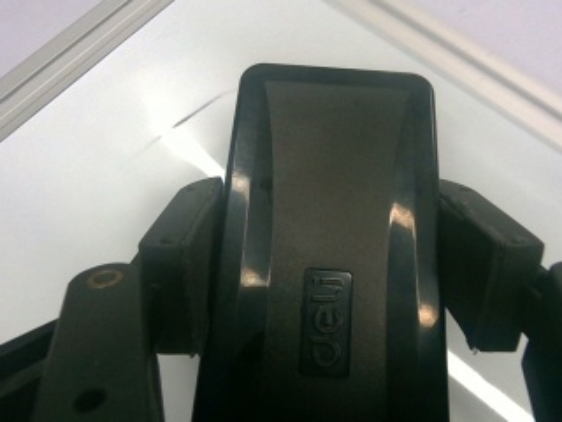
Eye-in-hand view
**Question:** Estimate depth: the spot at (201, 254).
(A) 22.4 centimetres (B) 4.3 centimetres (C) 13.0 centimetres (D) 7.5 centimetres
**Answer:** (D) 7.5 centimetres

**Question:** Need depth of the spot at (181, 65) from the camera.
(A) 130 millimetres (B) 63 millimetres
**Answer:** (A) 130 millimetres

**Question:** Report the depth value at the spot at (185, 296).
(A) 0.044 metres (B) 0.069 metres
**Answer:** (B) 0.069 metres

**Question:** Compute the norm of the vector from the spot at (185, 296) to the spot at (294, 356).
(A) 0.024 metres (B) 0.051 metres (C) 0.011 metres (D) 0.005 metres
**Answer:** (A) 0.024 metres

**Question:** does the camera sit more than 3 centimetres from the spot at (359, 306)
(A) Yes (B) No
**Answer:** (A) Yes

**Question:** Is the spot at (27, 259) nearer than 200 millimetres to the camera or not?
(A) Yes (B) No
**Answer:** (A) Yes

